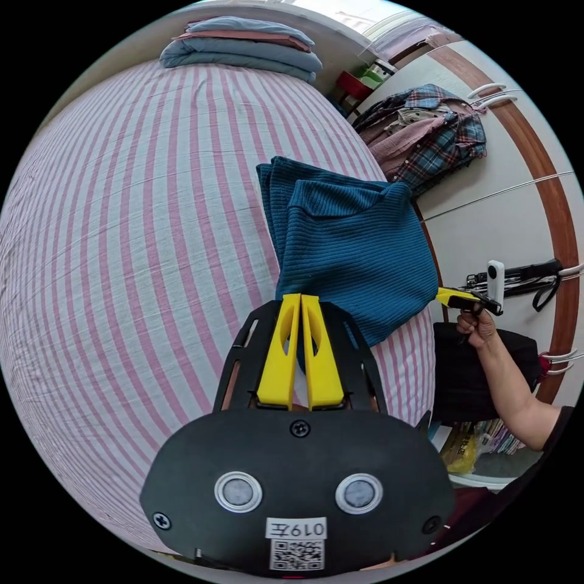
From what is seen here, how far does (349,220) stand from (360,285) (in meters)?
0.11

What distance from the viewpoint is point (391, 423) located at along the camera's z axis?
0.148ft

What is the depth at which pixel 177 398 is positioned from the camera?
0.551 ft

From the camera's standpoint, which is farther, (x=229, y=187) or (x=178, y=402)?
(x=229, y=187)

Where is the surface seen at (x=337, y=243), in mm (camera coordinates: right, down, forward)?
(65, -80, 250)

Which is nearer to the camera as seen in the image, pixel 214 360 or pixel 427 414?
pixel 214 360

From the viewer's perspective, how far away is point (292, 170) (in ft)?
0.72

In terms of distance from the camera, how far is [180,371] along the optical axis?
176 mm

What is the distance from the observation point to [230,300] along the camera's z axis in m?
0.21

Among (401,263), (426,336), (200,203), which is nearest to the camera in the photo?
(200,203)

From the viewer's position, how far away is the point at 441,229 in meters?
0.81

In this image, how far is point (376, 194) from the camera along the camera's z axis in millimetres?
275

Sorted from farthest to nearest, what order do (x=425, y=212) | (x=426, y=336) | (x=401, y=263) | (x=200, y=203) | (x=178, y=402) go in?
(x=425, y=212) → (x=426, y=336) → (x=401, y=263) → (x=200, y=203) → (x=178, y=402)

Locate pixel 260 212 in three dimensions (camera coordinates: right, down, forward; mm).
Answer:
(-52, -127, 240)

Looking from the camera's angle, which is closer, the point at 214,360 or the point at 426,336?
the point at 214,360

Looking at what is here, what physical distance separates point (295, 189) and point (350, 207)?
0.333 feet

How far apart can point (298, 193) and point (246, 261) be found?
12.4cm

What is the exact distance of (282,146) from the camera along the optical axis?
27.0 centimetres

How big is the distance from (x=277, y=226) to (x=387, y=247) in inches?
8.34

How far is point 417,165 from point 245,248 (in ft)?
3.39

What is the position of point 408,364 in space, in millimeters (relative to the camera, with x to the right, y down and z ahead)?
(290, 176, 358)

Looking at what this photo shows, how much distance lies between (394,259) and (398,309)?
95mm

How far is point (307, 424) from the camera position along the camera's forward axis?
0.159 ft
